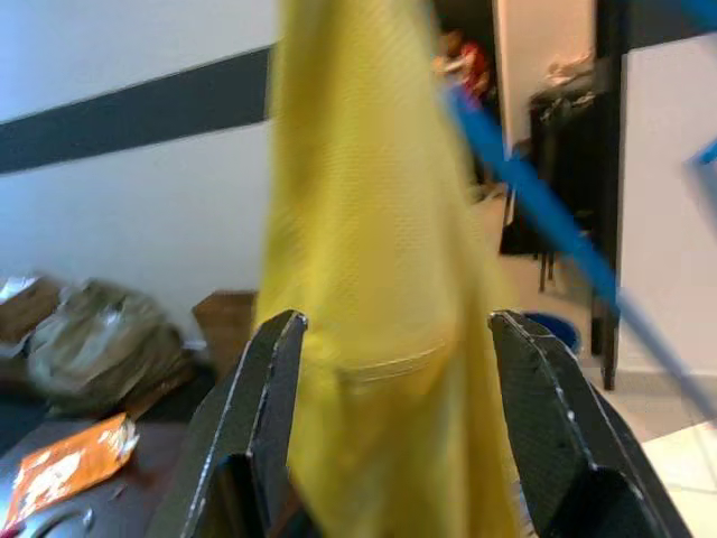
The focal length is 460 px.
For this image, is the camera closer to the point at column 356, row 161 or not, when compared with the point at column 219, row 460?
no
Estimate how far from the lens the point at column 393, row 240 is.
roughly 107mm
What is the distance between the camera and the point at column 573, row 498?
roughly 70mm
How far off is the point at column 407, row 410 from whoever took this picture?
roughly 125mm
